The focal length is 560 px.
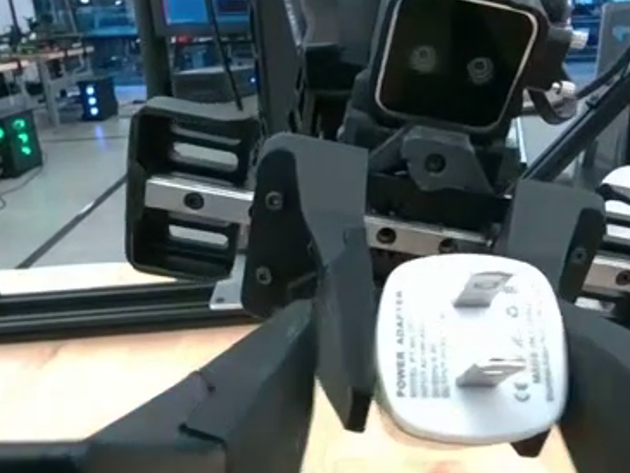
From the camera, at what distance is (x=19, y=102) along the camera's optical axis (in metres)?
4.729

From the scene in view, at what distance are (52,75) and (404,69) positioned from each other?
585.1 cm

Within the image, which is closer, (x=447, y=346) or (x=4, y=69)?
(x=447, y=346)

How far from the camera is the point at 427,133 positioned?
0.604 ft

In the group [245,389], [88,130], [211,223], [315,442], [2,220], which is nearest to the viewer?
[245,389]

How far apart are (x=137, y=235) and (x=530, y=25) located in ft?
0.470

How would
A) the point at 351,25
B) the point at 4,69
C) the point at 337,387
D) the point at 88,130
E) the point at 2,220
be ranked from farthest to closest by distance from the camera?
the point at 88,130 > the point at 4,69 > the point at 2,220 > the point at 351,25 > the point at 337,387

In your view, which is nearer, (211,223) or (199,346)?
(211,223)

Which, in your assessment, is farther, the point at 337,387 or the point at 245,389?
the point at 337,387

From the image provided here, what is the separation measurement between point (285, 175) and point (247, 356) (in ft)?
0.283

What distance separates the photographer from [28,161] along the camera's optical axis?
4.549 meters

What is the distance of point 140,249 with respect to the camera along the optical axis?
19.6 cm

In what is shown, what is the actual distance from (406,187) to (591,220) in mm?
58

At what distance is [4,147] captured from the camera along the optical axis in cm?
432.7

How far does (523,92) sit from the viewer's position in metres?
0.179

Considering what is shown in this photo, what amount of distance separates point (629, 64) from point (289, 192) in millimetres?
467

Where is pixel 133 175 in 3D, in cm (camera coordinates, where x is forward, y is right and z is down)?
(18.4, -5.7, -2.0)

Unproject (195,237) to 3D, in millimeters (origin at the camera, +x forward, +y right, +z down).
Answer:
(197, -40, 0)

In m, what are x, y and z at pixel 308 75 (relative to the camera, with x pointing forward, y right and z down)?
(0.284, -0.003, -0.082)

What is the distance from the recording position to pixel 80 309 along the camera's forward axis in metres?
0.614

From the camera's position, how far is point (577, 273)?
16.9 centimetres

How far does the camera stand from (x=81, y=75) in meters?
5.324

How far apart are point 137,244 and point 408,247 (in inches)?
3.57
